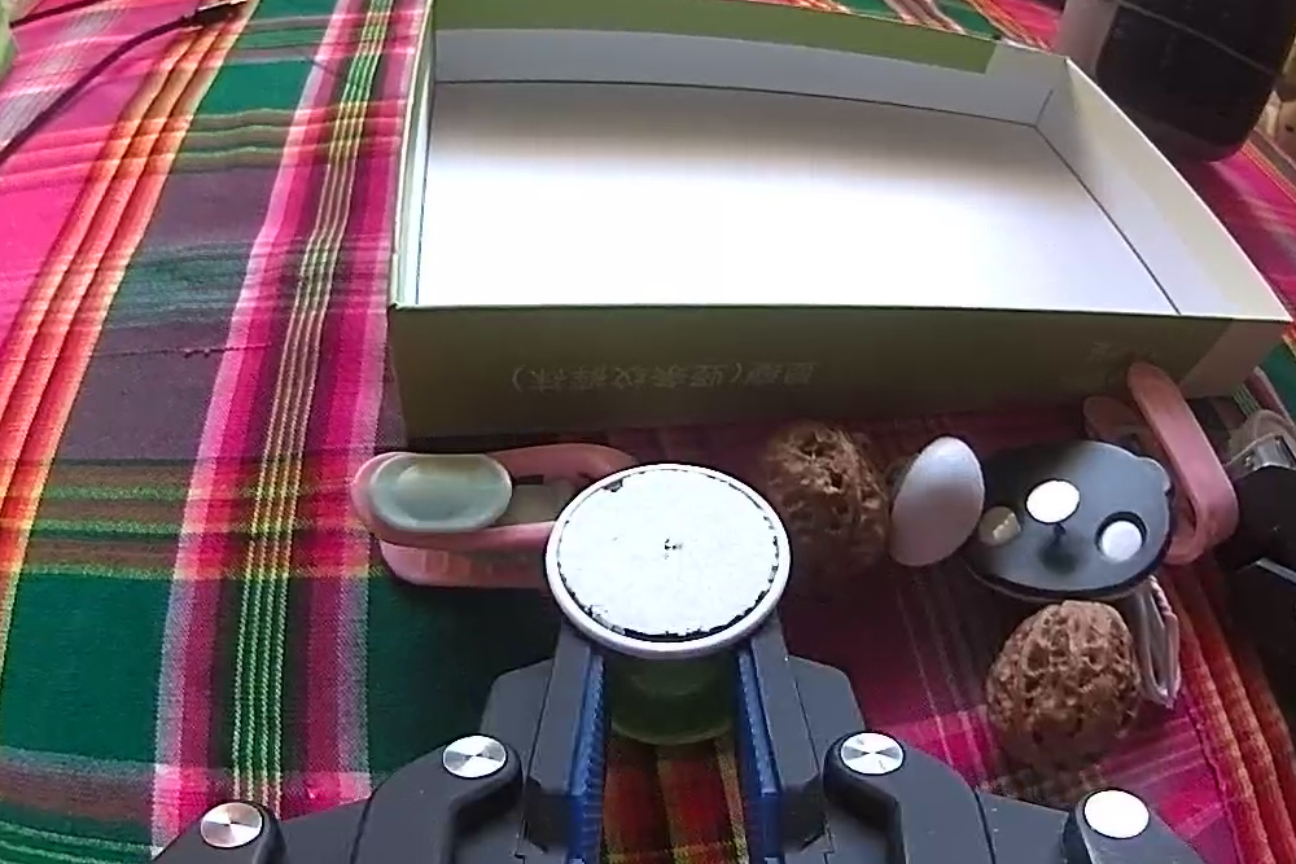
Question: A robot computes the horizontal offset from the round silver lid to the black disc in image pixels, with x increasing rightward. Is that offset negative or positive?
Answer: Positive.

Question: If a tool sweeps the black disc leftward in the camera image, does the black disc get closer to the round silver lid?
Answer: Yes.

